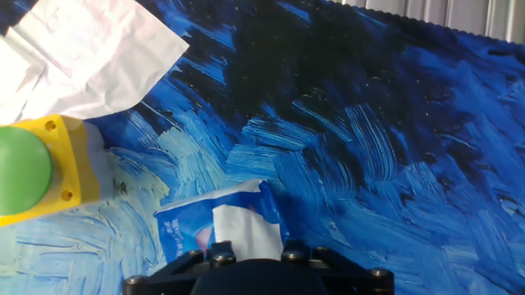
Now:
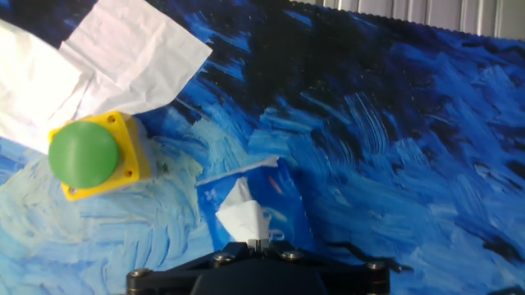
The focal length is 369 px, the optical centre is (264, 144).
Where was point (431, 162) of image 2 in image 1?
[448, 193]
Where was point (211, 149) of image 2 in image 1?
[180, 166]
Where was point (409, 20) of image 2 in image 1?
[426, 20]
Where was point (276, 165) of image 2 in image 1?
[257, 189]
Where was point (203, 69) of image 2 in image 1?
[176, 67]
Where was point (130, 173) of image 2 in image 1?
[69, 195]
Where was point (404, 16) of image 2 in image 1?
[419, 16]
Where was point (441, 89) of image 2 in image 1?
[462, 105]
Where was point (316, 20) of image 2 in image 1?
[315, 15]
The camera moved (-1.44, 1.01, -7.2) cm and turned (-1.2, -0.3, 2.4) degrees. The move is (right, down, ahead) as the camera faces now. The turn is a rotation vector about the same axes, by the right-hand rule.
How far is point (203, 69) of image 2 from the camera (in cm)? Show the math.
Match in image 1: (176, 67)
Lens distortion: small
With the camera's turn undone = (176, 67) rotated by (1.2, 0.3, -2.4) degrees = (174, 63)
Parallax in x = 174 - 203 = -29 px
Pixels from centre = 174 - 264 = -90 px
Depth = (focal length * move right - pixels from centre * move ahead) / parallax = (369 * (-1.44) - (-90) * (-7.2)) / (-29) = (-531.36 - 648) / (-29) = -1179.36 / (-29) = 40.7 cm
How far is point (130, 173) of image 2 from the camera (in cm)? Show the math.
Match in image 1: (69, 195)
Lens distortion: small
With the camera's turn undone = (69, 195) rotated by (1.2, 0.3, -2.4) degrees = (74, 195)
Parallax in x = 74 - 130 = -56 px
Pixels from centre = 74 - 264 = -190 px
Depth = (focal length * move right - pixels from centre * move ahead) / parallax = (369 * (-1.44) - (-190) * (-7.2)) / (-56) = (-531.36 - 1368) / (-56) = -1899.36 / (-56) = 33.9 cm
